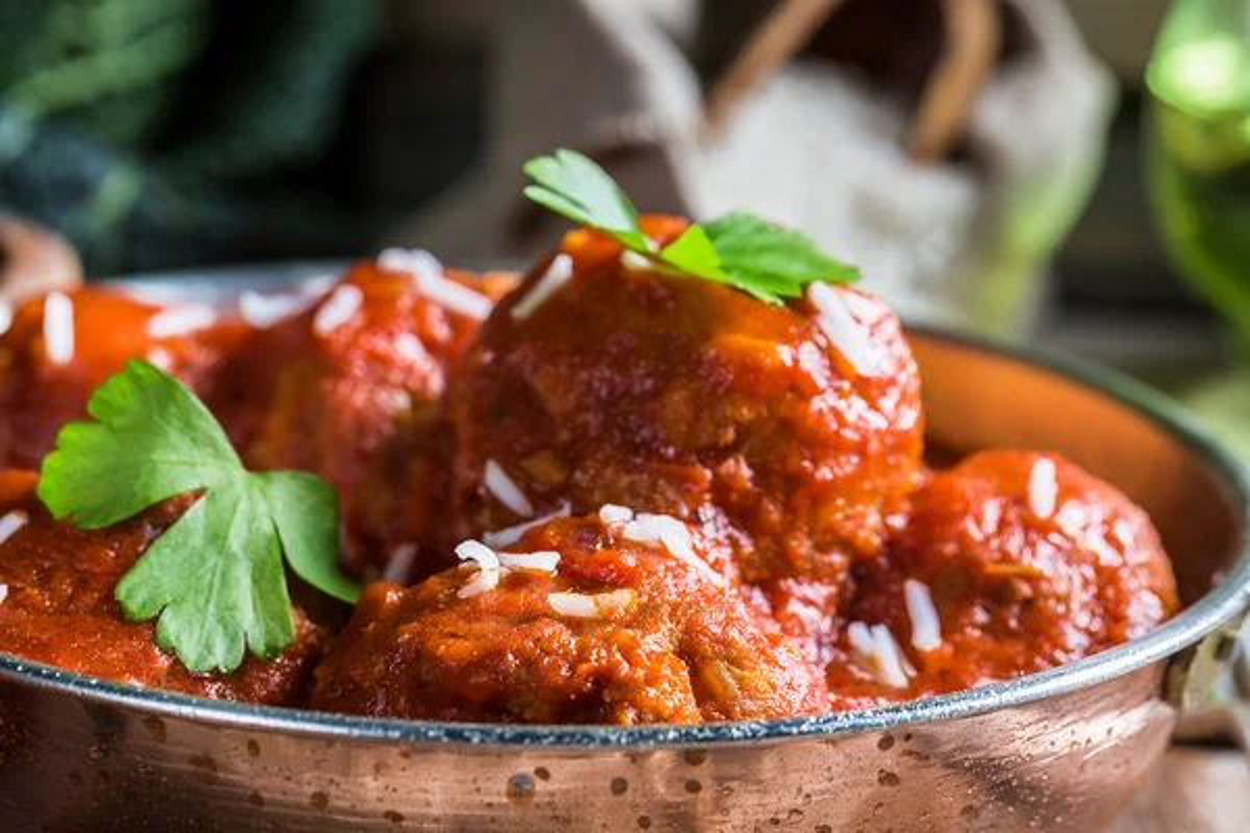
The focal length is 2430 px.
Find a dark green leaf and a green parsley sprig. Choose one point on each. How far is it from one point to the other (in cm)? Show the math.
Dark green leaf: pixel (213, 536), depth ≈ 22.0 cm
Green parsley sprig: pixel (696, 246), depth ≈ 23.2 cm
Difference across the image ≈ 5.2 cm
Depth difference = 23.2 - 22.0 = 1.2 cm
Straight-line distance = sqrt(difference across the image^2 + depth difference^2) = sqrt(5.2^2 + 1.2^2) = 5.3 cm
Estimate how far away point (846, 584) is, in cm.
23.4
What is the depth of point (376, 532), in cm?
24.8
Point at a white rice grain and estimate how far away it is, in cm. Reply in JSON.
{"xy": [844, 330], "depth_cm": 23.1}
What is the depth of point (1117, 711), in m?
0.21
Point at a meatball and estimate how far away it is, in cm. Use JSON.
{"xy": [567, 638], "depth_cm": 20.1}
